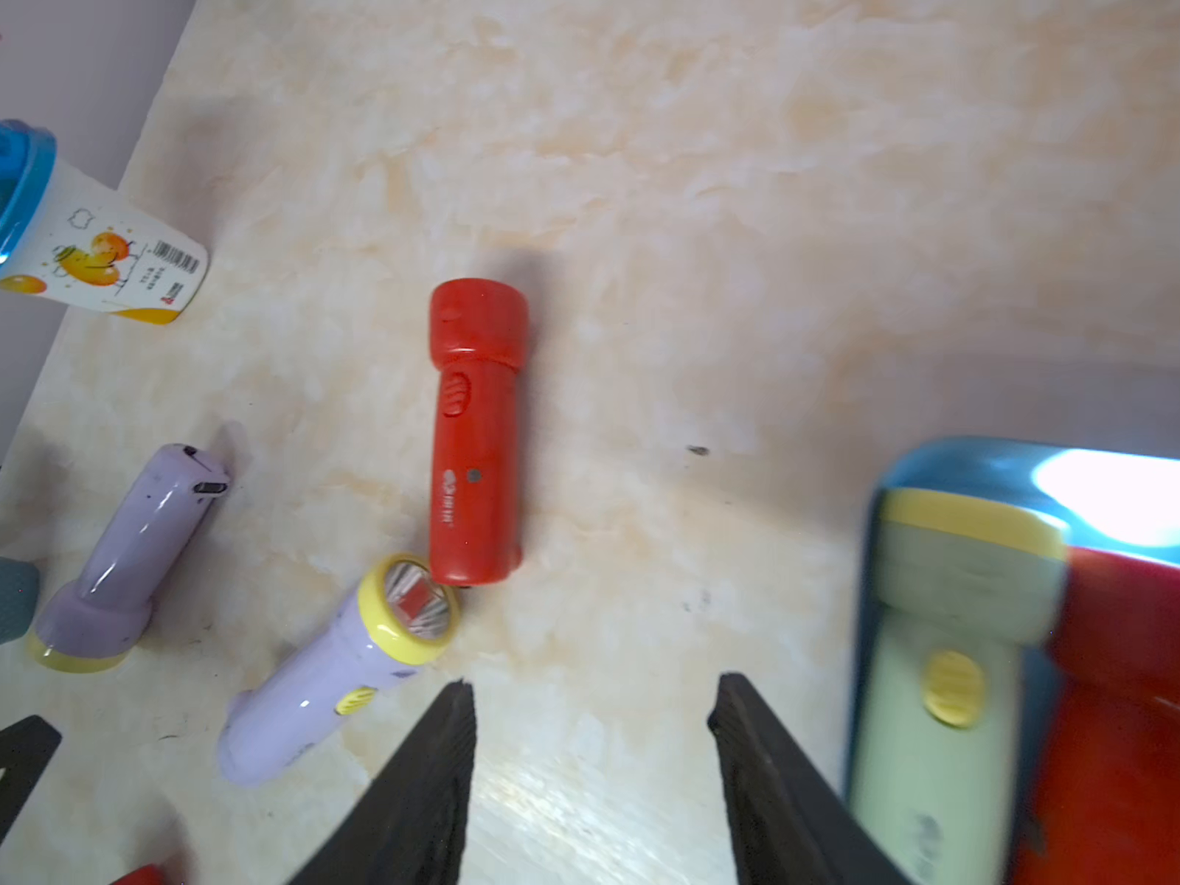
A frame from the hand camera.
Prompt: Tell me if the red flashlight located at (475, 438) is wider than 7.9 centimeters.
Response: No

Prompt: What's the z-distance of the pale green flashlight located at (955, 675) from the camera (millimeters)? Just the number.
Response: 134

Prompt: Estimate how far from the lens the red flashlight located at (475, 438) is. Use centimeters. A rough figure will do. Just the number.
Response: 21

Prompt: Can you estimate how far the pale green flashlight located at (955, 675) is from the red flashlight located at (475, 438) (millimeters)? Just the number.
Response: 179

